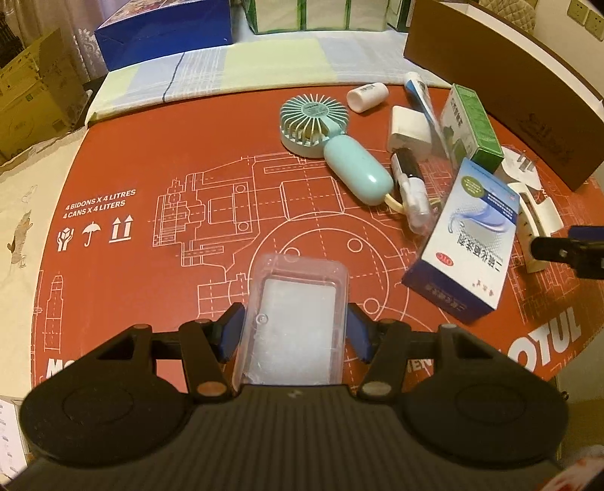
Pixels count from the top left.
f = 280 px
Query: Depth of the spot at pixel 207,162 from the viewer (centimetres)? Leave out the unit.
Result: 25
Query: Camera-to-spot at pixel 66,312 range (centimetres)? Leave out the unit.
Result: 17
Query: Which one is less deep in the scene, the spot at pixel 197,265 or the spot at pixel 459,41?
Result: spot at pixel 197,265
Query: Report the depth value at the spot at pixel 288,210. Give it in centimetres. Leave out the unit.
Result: 22
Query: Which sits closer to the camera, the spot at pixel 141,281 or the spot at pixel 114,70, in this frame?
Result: spot at pixel 141,281
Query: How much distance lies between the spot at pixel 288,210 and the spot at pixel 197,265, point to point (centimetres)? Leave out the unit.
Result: 8
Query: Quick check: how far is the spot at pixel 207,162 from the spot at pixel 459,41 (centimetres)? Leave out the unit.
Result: 37
